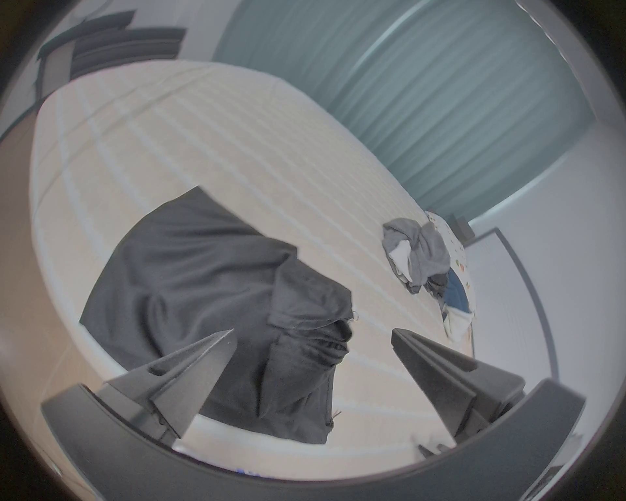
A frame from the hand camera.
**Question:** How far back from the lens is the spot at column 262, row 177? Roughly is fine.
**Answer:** Roughly 30 cm from the viewpoint.

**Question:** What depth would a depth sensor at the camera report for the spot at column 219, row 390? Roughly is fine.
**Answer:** The camera is 12 cm from the spot at column 219, row 390.

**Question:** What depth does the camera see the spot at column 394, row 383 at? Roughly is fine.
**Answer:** The depth is 26 cm.

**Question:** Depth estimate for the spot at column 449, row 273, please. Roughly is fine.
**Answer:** Somewhere near 52 cm.

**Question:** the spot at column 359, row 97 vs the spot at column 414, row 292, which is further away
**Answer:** The spot at column 359, row 97, I'd say.

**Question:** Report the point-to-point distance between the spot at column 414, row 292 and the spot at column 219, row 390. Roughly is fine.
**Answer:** Somewhere around 50 cm.

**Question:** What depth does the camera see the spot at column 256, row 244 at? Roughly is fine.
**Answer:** I'd estimate 20 cm.

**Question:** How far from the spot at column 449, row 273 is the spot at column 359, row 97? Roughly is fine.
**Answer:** Close to 148 cm.

